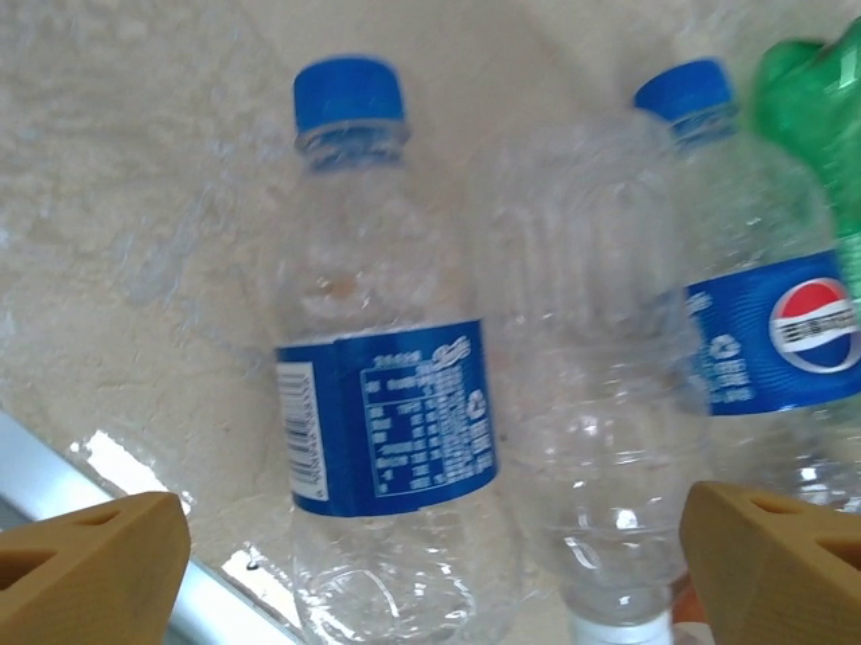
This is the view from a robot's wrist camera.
Prompt: Which item is farther from the fingertips of the robot's gripper, the green bottle at pixel (809, 79) or the blue cap at pixel (692, 88)?
Response: the green bottle

Prompt: Down or up: in the picture, where is the blue cap at pixel (692, 88) compared with the blue-capped Pepsi bottle at pixel (770, 303)?
Response: up

Prompt: In the picture, do the jaws of the gripper sit to the left or to the right of the blue-capped Pepsi bottle at pixel (770, 303)?
Response: left

